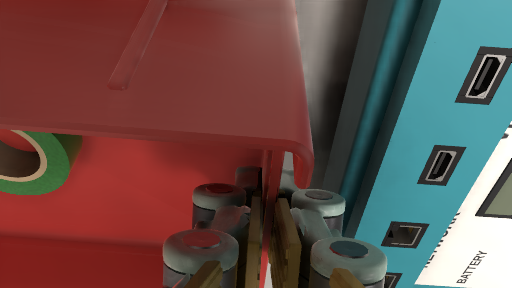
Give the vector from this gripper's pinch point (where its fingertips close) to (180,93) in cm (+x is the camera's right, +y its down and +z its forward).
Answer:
(-1.9, -4.1, -11.0)

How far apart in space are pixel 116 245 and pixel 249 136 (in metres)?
0.23

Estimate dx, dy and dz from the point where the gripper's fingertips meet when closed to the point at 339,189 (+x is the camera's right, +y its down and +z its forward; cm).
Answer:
(3.4, -1.0, 0.1)

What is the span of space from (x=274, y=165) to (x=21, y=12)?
8.8 centimetres

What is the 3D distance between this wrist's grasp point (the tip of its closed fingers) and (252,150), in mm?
41

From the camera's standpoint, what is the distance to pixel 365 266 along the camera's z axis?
11.3cm

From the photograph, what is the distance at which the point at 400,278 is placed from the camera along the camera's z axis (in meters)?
0.22

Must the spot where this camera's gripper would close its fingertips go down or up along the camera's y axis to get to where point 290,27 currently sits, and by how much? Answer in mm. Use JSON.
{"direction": "up", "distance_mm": 62}

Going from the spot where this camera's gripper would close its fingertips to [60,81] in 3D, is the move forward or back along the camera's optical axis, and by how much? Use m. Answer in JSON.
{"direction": "back", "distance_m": 0.109}

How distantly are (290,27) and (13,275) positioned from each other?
0.797ft

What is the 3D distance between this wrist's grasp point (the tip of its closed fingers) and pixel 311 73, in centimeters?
6.7

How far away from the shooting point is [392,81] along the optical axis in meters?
0.15

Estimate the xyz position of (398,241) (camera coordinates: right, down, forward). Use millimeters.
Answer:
(65, 44, 199)

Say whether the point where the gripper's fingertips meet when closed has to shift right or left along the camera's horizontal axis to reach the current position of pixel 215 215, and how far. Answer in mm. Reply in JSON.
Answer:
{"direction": "left", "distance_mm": 18}

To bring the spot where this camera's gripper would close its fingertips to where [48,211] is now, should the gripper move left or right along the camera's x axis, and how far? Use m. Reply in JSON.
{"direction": "left", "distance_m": 0.132}

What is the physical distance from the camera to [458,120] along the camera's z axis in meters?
0.15

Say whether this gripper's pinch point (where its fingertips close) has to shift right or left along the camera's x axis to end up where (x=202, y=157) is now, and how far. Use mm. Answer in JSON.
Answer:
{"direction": "left", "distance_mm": 32}

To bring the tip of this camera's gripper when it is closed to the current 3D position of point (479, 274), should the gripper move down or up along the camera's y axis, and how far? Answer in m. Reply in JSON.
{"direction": "down", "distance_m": 0.039}

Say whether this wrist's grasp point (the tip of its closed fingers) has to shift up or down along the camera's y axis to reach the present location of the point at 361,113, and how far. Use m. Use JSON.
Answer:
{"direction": "up", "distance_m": 0.043}

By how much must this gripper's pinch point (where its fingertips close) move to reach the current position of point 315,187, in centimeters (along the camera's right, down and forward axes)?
(3.0, -0.6, 5.6)
